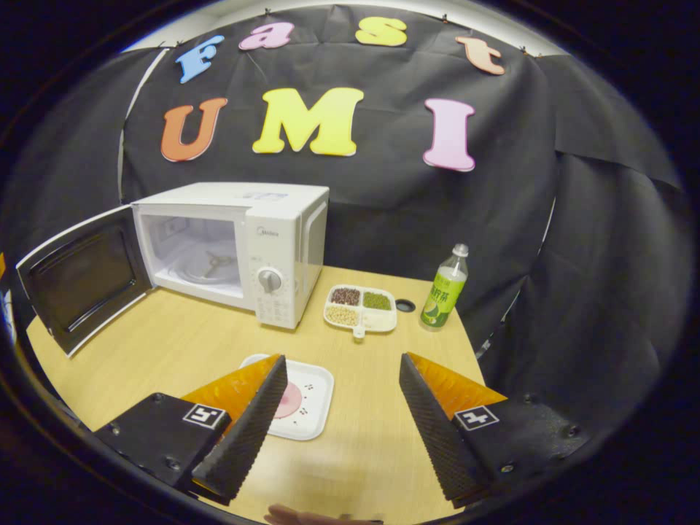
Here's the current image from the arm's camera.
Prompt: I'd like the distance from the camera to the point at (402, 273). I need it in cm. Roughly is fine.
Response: It's roughly 74 cm from the lens.

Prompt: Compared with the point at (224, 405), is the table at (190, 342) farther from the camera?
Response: yes

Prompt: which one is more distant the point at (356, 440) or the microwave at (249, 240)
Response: That's the microwave at (249, 240).

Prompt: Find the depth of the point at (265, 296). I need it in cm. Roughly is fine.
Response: About 37 cm from the camera.

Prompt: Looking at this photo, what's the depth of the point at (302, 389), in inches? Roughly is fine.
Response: The point at (302, 389) sits about 12 in away.

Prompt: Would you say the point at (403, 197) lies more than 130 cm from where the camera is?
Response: no

